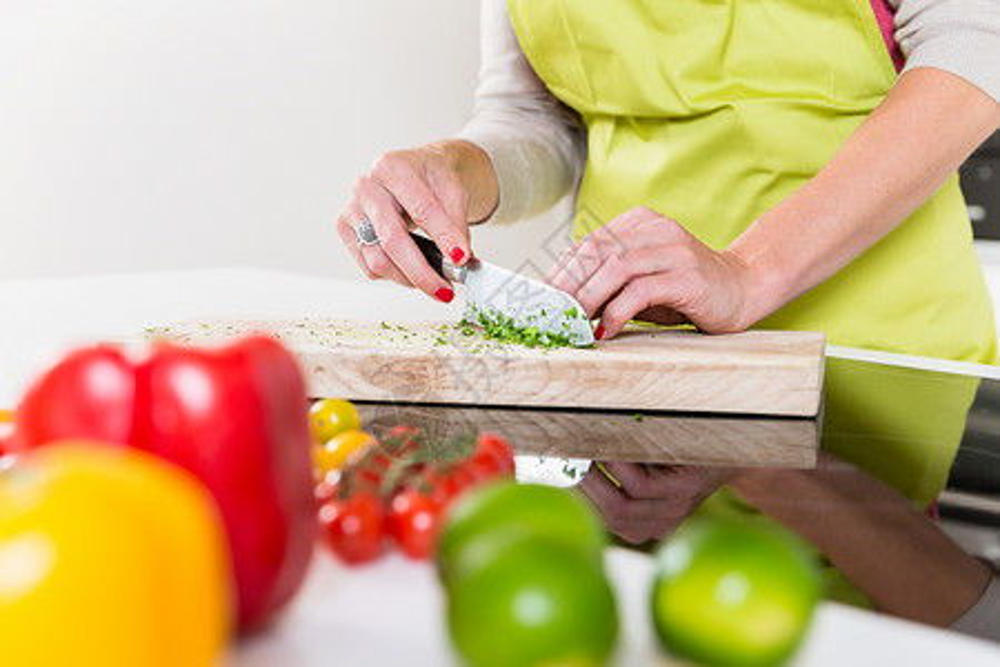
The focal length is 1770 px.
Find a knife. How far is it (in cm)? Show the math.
Position in the image: (512, 296)
Edge pixels: (412, 236), (592, 332)
Apparent size = sqrt((592 - 412)^2 + (332 - 236)^2) = 204 px
Actual size ≈ 13.1 cm
Distance from the camera = focal length * actual size / apparent size = 1770 * 13.1 / 204 = 113.7 cm
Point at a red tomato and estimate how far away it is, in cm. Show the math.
Position in the image: (354, 528)
Edge pixels: (345, 499), (365, 561)
Apparent size = sqrt((365 - 345)^2 + (561 - 499)^2) = 65 px
Actual size ≈ 2.6 cm
Distance from the camera = focal length * actual size / apparent size = 1770 * 2.6 / 65 = 70.8 cm
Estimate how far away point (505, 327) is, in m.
1.14
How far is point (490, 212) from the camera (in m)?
1.42
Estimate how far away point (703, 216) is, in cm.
130.1
